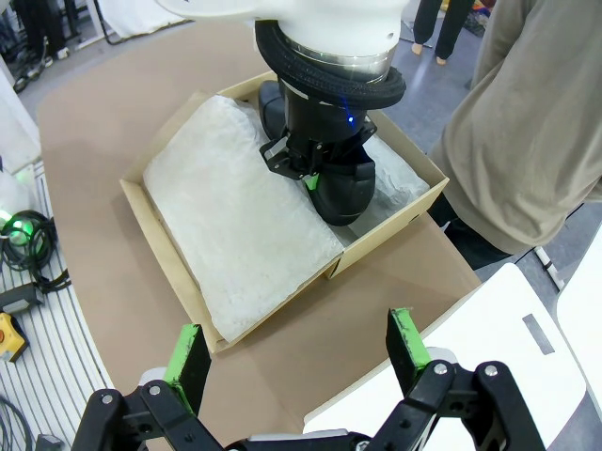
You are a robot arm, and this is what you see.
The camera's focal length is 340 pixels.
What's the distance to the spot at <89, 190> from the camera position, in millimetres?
Around 554 millimetres.
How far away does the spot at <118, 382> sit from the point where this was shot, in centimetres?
42 centimetres or so.
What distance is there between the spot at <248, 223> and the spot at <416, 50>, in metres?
Around 2.52 metres.
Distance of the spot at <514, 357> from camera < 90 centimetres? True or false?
true
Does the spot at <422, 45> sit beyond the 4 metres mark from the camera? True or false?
false
